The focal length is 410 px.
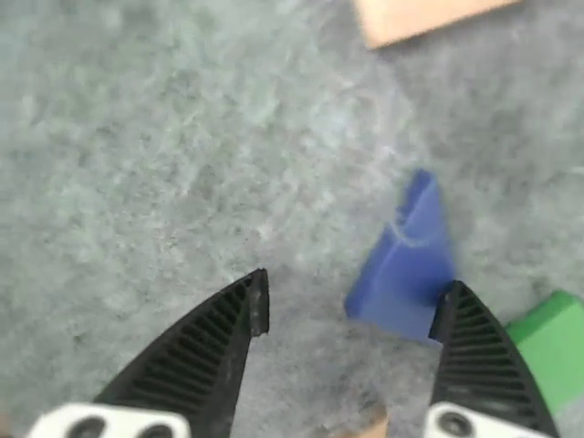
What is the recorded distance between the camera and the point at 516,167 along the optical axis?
118 millimetres

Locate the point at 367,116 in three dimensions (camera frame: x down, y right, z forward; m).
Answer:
(-0.027, 0.018, 0.109)

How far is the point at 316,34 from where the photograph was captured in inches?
3.95

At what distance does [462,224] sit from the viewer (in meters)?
0.12

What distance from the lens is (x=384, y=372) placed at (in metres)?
0.15

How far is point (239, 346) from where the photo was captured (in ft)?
0.34

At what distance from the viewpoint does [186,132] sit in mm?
108

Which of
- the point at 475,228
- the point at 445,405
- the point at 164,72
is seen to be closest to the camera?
the point at 445,405

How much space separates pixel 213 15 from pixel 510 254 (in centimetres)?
11.0

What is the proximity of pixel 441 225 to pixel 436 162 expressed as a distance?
1.8cm

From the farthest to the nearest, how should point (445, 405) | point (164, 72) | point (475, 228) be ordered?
point (475, 228) > point (164, 72) > point (445, 405)

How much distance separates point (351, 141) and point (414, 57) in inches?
1.02

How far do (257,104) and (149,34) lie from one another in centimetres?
3.0

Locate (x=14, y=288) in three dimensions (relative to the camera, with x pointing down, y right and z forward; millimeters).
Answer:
(21, -87, 126)

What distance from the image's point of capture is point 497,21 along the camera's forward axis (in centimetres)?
10.2

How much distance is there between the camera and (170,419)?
0.07 m

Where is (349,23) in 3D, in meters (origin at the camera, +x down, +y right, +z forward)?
(-0.047, 0.012, 0.100)

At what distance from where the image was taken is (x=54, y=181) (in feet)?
0.37

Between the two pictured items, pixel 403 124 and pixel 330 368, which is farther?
pixel 330 368

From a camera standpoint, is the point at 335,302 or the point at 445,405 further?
the point at 335,302

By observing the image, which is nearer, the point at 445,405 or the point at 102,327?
the point at 445,405

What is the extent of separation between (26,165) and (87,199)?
17 mm

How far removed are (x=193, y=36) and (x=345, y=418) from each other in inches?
5.40
